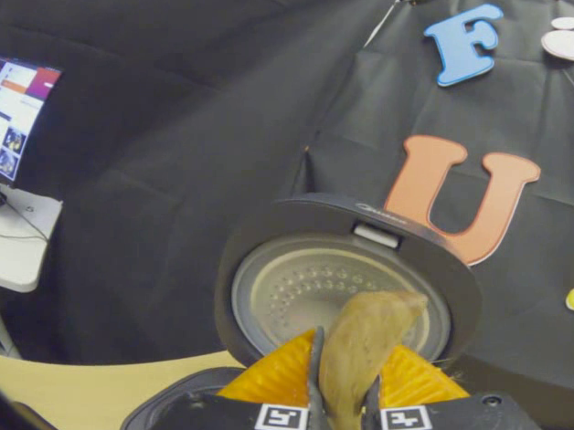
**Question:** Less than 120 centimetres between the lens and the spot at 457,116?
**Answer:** yep

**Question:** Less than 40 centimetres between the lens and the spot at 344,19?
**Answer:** nope

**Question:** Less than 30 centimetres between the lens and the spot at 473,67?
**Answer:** nope

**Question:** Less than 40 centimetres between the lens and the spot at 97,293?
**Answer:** nope

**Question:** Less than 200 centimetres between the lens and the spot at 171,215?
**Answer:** yep

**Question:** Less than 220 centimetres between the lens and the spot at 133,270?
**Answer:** yep

